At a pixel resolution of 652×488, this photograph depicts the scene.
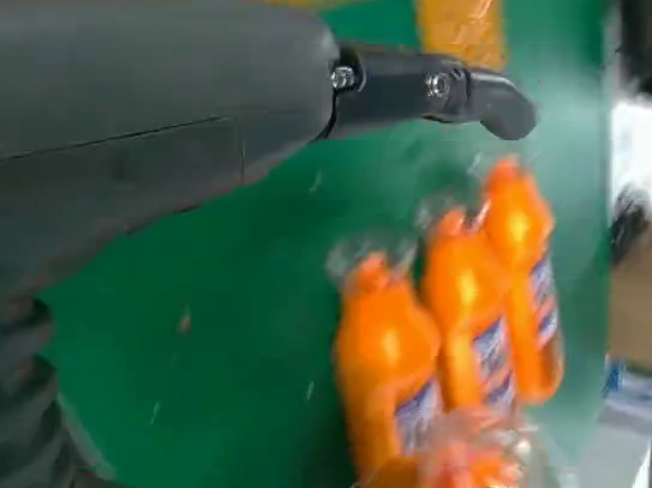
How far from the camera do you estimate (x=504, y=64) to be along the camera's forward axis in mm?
504

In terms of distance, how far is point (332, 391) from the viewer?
1.246 feet

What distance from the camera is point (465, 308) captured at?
40.2 cm

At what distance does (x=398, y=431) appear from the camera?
13.77 inches

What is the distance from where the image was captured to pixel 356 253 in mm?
384
